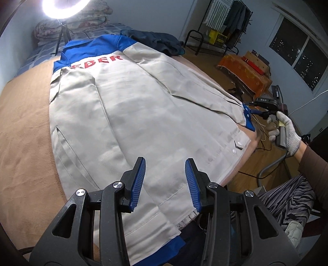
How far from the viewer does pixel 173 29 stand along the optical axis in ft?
5.509

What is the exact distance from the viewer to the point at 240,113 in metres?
0.393

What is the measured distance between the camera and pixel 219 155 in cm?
27.0

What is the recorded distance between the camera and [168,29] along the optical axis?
5.354 ft

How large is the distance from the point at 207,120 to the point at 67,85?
38.6cm

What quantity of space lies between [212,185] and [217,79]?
1.602m

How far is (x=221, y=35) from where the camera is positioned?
1.687 m

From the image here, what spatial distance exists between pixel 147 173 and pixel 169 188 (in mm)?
46

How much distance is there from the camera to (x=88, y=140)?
0.195m

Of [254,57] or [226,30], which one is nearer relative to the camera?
[254,57]

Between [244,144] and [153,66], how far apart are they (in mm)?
375

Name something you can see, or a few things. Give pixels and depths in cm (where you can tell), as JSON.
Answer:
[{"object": "beige jacket", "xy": [143, 114], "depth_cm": 28.1}, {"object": "blue cuff", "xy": [249, 120], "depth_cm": 39.5}, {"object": "tan bed cover", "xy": [24, 147]}]

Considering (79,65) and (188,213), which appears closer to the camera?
(188,213)

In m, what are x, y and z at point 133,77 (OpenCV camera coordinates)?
(-0.093, -0.160, 0.355)

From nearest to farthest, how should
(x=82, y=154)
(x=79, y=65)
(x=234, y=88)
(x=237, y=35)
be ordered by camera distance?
(x=82, y=154), (x=79, y=65), (x=234, y=88), (x=237, y=35)

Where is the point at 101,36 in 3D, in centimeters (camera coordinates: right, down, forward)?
(-28.9, -42.5, 40.6)

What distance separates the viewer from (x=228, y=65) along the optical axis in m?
1.489

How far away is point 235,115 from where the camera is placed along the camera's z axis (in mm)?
380
